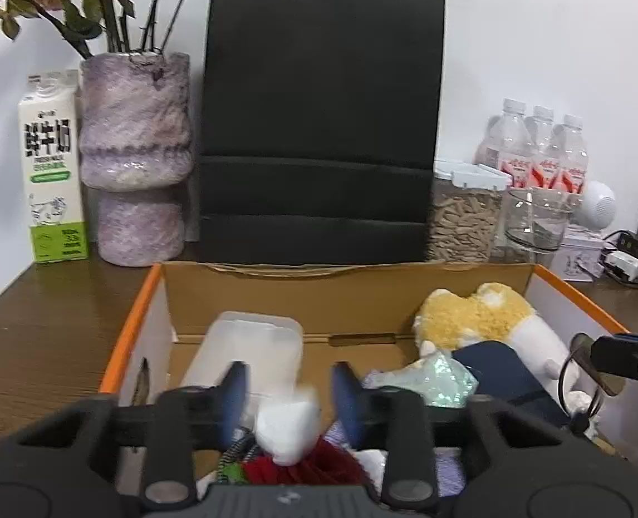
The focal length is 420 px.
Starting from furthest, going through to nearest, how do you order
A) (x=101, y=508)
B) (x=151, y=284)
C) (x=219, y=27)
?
(x=219, y=27)
(x=151, y=284)
(x=101, y=508)

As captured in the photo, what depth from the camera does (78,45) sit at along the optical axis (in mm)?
349

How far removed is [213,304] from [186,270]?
0.035 meters

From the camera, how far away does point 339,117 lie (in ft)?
1.388

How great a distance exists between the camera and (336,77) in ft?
1.337

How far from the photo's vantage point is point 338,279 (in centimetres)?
32.2

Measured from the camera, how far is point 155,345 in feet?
0.832

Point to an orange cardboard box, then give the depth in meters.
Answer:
[138,308], 0.229 meters

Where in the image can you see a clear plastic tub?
(250, 347)

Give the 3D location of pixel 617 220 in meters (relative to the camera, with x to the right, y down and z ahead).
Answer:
(0.585, -0.078, 0.658)

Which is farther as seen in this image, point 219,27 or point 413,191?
point 413,191

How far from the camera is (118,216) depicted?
0.429 meters

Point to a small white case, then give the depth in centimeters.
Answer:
[289,433], 13.3 centimeters

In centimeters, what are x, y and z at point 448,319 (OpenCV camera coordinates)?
(9.8, 4.5, 30.0)

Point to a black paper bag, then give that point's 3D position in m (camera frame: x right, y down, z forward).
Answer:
(322, 130), at (0.005, -0.136, 0.426)

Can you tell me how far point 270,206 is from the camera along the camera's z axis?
1.464 ft

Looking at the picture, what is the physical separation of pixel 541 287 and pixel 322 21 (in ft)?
1.118

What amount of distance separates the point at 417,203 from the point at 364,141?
0.094 meters

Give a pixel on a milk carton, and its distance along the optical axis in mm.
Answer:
(52, 169), 408 mm

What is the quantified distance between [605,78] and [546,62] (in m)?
0.145

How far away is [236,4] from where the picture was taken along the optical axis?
14.48 inches

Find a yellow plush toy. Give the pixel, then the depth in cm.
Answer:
(478, 314), 30.3 cm

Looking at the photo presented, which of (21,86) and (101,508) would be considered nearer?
(101,508)
